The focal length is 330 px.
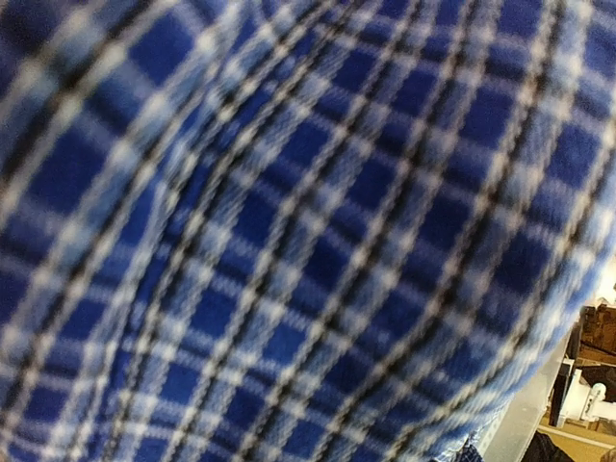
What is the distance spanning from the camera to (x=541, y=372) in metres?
0.375

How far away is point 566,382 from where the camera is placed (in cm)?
56.0

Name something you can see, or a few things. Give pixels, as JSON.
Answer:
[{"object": "garment", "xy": [289, 231]}]

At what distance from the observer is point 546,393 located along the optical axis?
0.465m

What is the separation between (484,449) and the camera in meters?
0.241

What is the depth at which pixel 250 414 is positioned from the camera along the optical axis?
6.4 cm

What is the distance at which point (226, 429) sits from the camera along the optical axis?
64mm

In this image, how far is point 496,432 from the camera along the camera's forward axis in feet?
0.852
